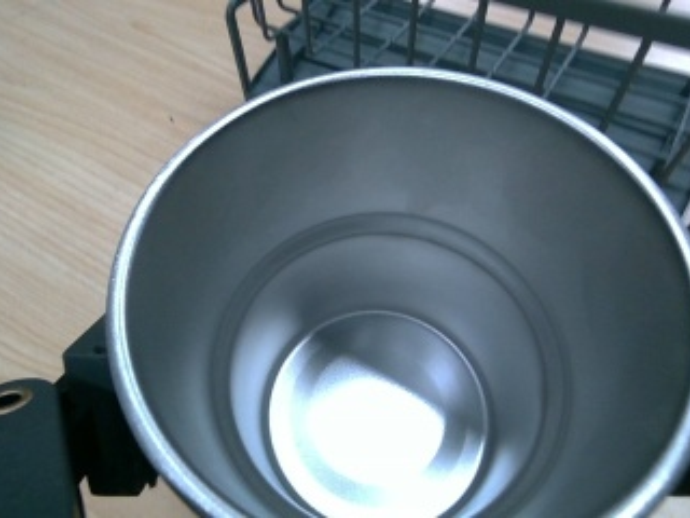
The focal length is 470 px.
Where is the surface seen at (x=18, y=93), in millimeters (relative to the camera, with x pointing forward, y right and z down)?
(304, -215, -109)

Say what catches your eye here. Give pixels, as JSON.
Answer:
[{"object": "basket", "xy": [553, 65]}, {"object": "steel cup", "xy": [412, 314]}]

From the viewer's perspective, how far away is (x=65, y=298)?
21.2 cm

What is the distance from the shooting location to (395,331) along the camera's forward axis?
0.426 feet

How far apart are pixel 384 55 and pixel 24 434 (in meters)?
0.252

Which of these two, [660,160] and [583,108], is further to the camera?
[583,108]

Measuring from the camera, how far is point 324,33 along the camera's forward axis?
0.272m

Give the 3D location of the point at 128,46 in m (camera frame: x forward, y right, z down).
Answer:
(0.329, -0.154, -0.151)

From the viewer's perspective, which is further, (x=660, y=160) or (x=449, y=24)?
(x=449, y=24)

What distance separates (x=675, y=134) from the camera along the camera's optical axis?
22.8cm

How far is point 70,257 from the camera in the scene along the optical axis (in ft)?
0.740

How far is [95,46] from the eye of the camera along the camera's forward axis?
33.2cm

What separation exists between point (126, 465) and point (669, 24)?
174mm

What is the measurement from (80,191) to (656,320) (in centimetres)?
26.6

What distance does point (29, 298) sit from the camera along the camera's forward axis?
0.700ft

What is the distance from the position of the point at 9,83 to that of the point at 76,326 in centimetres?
21.4

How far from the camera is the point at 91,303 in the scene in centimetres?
21.0

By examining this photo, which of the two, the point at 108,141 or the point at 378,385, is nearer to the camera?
the point at 378,385
